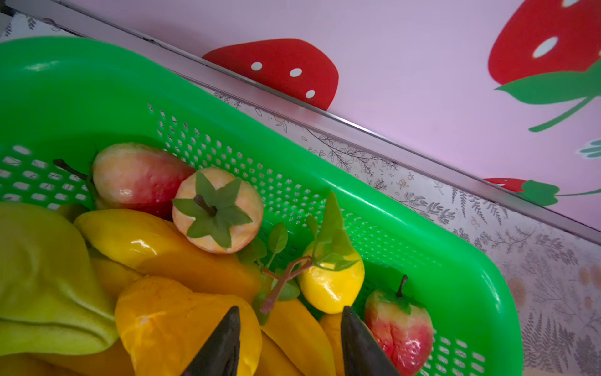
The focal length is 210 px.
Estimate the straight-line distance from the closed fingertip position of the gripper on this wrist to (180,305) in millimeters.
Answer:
60

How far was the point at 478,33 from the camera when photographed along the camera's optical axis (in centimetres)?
15.8

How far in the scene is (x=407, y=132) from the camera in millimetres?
277

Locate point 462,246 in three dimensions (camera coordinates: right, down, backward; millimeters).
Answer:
(128, 34, -157)

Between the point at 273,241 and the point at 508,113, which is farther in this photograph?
the point at 508,113

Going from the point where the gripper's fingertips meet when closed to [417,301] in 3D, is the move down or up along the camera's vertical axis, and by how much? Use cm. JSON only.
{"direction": "down", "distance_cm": 4.5}

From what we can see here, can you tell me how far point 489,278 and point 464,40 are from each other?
17.4cm

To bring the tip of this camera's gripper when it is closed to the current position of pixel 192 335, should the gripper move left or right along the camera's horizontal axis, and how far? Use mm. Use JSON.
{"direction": "left", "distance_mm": 46}

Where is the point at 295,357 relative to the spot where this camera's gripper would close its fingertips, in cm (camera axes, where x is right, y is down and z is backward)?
(0.4, 5.3, -5.3)

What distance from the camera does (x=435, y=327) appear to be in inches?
7.83

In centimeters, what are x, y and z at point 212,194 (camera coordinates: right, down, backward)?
(-4.8, -0.2, -12.8)

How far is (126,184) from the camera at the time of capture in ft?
0.429

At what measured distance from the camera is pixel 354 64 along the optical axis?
20.3 cm

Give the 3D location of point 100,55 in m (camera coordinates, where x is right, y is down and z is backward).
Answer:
(-0.098, -0.069, -0.108)

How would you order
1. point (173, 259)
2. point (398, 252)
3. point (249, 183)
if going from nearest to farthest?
point (173, 259) → point (249, 183) → point (398, 252)

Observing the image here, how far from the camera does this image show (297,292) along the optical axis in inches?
6.67

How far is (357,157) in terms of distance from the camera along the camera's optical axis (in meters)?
0.261

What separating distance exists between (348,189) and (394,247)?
74 millimetres

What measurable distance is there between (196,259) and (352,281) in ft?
0.384

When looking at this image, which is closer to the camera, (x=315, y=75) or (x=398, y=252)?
(x=398, y=252)

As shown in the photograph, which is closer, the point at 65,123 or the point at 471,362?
the point at 65,123

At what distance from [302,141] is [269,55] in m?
0.087

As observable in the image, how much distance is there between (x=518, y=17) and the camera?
14.5 centimetres

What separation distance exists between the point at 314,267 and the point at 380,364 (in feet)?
0.312

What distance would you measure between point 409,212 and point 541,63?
0.162 m

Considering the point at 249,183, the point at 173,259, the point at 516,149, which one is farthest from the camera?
the point at 516,149

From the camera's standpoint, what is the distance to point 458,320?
0.605 ft
